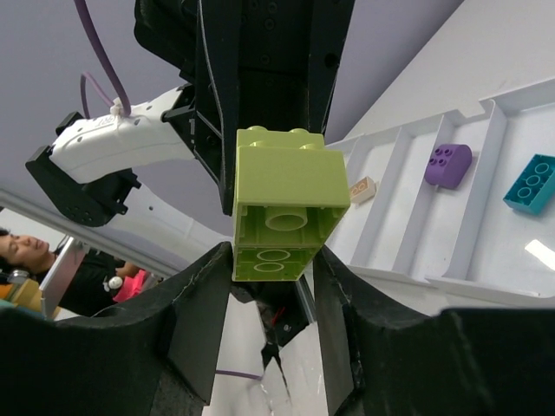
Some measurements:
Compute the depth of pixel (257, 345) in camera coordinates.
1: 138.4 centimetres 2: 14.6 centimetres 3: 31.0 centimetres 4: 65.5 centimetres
4
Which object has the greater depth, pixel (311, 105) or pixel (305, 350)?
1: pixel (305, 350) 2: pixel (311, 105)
1
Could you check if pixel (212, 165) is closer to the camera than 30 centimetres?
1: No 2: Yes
2
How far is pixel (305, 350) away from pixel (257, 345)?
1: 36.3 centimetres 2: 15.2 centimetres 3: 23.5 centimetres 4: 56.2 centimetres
2
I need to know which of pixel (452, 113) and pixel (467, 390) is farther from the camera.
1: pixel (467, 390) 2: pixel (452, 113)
2
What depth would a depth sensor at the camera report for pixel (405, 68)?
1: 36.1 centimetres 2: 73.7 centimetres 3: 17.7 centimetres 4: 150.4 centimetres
2
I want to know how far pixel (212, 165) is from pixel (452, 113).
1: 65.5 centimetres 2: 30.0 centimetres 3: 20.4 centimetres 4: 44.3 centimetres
4
